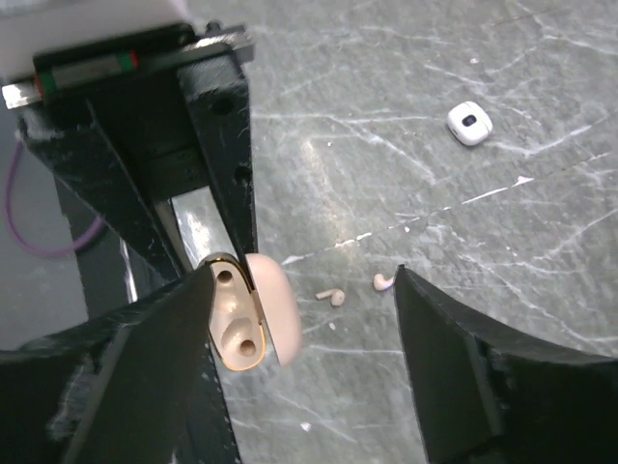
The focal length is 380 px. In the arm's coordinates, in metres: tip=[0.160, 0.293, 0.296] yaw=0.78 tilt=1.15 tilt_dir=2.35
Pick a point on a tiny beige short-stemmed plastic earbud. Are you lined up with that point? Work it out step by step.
Tiny beige short-stemmed plastic earbud: pixel (338, 297)
Going straight down, the gripper lands at: (314, 316)
Gap right in the image: about 0.027 m
Gap up in the image: about 0.020 m
Image right, in the arm's axes = (cos(yaw), sin(yaw)) = (cos(0.78), sin(0.78)) = (0.711, 0.703)
Image up, in the arm's axes = (-sin(yaw), cos(yaw)) = (-0.703, 0.711)
Move = gap right * image right + gap up * image up = 0.027 * (0.711, 0.703) + 0.020 * (-0.703, 0.711) = (0.005, 0.033) m
New position = tip + move = (0.160, 0.293) + (0.005, 0.033) = (0.165, 0.326) m
Distance to move = sqrt(0.005^2 + 0.033^2) = 0.033 m
Lined up (within 0.02 m)? 0.033 >= 0.02, so no
